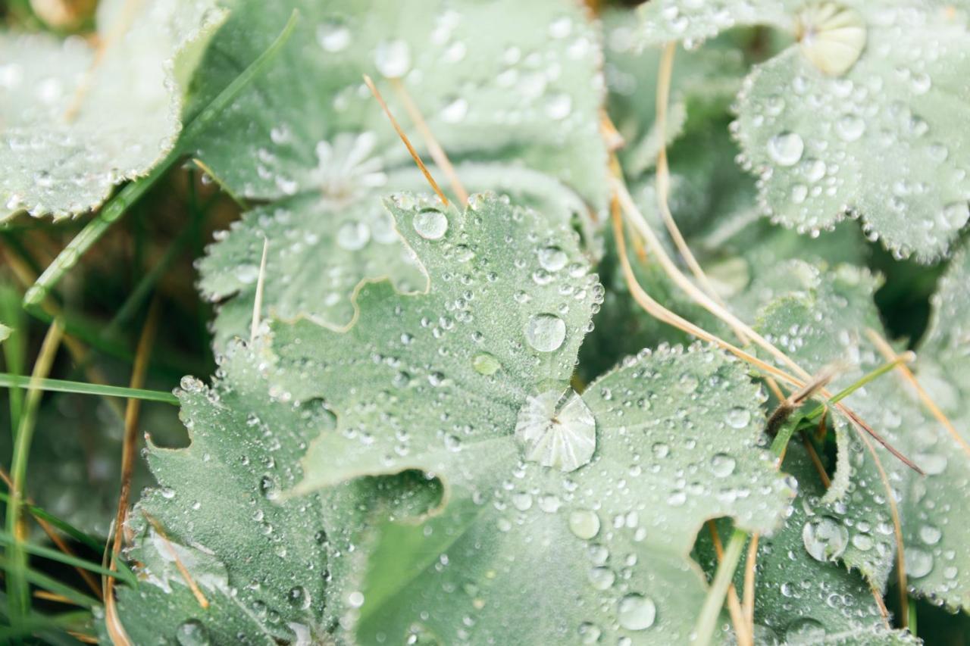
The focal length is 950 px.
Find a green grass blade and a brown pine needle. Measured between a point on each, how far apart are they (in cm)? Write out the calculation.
Green grass blade: pixel (151, 176), depth ≈ 13.1 cm
Brown pine needle: pixel (129, 470), depth ≈ 13.4 cm
Gap across the image ≈ 4.2 cm
Depth gap = 13.4 − 13.1 = 0.3 cm
Straight-line distance = √(gap across the image² + depth gap²) = √(4.2² + 0.3²) = 4.2 cm
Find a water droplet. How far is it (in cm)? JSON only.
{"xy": [557, 431], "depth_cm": 11.3}
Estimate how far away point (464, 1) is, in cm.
14.7
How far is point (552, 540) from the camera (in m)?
0.111
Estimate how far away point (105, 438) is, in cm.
15.1
